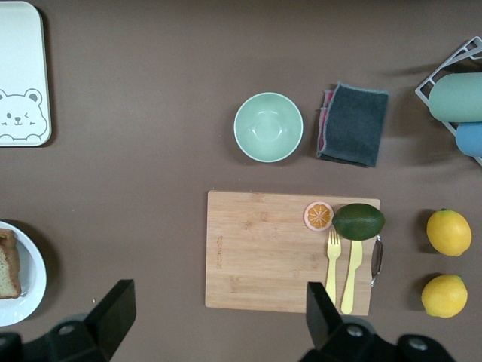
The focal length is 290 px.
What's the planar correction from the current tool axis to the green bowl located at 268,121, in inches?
2.5 inches to the right, then 5.1 inches up
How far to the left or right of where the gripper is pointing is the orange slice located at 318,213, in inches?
6.3 inches to the right
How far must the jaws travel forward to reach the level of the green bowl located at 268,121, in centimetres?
39.9 centimetres
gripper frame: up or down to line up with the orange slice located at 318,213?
down
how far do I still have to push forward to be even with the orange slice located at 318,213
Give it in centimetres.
38.8 centimetres
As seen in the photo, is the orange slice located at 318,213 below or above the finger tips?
above
